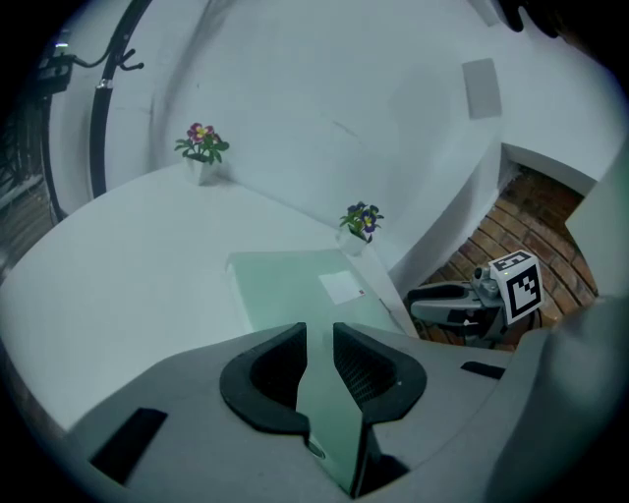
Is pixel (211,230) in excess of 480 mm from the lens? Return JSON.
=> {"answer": false}
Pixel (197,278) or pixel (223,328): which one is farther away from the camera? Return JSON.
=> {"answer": "pixel (197,278)"}
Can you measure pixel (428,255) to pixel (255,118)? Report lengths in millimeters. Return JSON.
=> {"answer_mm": 742}
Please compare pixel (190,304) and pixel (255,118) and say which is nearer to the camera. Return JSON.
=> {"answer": "pixel (190,304)"}
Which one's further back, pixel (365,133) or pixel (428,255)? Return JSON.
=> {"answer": "pixel (428,255)"}
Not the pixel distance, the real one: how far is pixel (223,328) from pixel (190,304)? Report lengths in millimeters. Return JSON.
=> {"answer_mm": 52}
